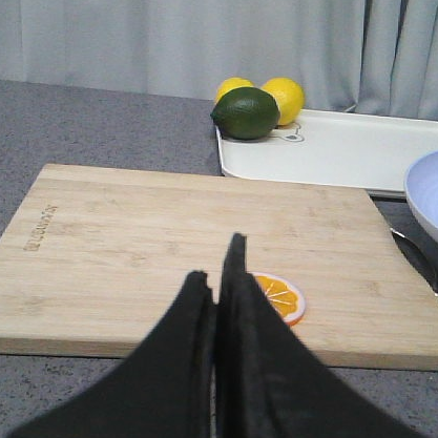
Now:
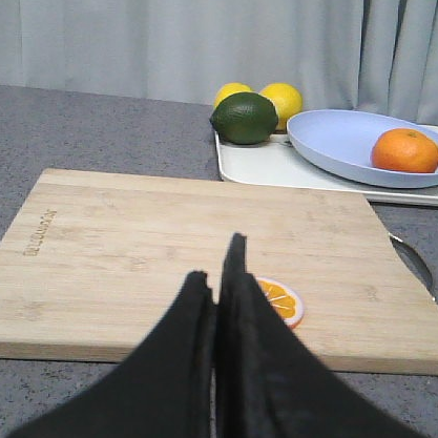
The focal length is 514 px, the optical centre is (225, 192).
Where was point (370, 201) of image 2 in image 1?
[372, 196]
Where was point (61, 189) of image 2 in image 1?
[62, 184]
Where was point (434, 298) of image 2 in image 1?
[436, 294]
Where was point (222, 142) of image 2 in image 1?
[223, 137]
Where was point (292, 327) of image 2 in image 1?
[294, 323]
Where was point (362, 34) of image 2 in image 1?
[364, 29]
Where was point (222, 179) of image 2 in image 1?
[223, 174]
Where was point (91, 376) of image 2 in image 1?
[93, 371]
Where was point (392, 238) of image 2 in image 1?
[394, 234]
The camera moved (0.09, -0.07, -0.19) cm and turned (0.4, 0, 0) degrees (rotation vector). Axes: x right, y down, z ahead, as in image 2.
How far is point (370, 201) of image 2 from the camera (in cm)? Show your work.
Same point in image 1: (372, 196)
Lens distortion: small
With the camera's turn undone = (372, 196) rotated by (-0.4, 0, 0) degrees = (372, 200)
Parallax in x = 372 - 370 = 2 px, too small to triangulate
Depth by eye: about 56.6 cm
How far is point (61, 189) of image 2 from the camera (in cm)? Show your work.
Same point in image 1: (62, 184)
Lens distortion: small
With the camera's turn undone = (62, 184) rotated by (-0.4, 0, 0) degrees = (62, 188)
Parallax in x = 62 - 61 = 1 px, too small to triangulate
Depth by eye: about 48.1 cm
